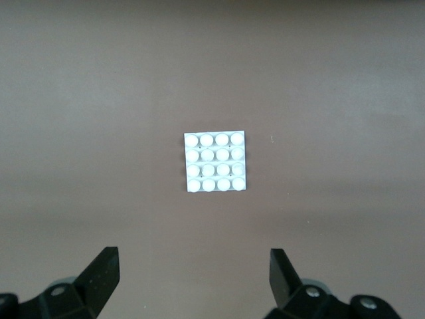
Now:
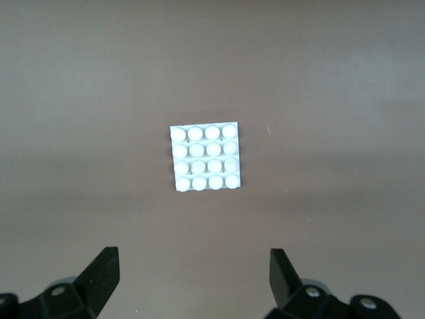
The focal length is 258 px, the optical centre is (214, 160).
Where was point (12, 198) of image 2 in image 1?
[38, 195]
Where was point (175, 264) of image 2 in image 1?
[183, 262]
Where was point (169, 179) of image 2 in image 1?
[181, 181]
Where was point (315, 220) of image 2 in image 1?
[314, 222]
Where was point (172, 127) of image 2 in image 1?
[186, 134]
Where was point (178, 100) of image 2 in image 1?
[192, 110]
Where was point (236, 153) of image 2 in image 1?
[242, 159]
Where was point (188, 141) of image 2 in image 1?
[199, 146]
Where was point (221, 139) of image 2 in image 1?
[229, 145]
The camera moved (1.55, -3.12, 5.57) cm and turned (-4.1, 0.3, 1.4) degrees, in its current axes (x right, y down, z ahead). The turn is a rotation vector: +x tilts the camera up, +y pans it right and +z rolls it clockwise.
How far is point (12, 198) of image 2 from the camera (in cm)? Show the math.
Match in image 1: (38, 195)
Lens distortion: small
Corrected for the turn = (38, 195) rotated by (4.1, -0.3, -1.4) degrees = (38, 181)
Disparity in x = 38 - 12 = 26 px
Pixels from centre = 38 - 214 = -176 px
Depth = (focal length * move right - pixels from centre * move ahead) / disparity = (258 * 1.55 - (-176) * 5.57) / 26 = (399.9 - (-980.32)) / 26 = 1380.22 / 26 = 53.1 cm
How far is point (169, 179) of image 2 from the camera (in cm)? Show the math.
Match in image 1: (181, 181)
Lens distortion: small
Corrected for the turn = (181, 181) rotated by (4.1, -0.3, -1.4) degrees = (180, 163)
Disparity in y = 163 - 179 = -16 px
Pixels from centre = 163 - 160 = 3 px
Depth = (focal length * move down - pixels from centre * move ahead) / disparity = (258 * (-3.12) - 3 * 5.57) / (-16) = (-804.96 - 16.71) / (-16) = -821.67 / (-16) = 51.4 cm
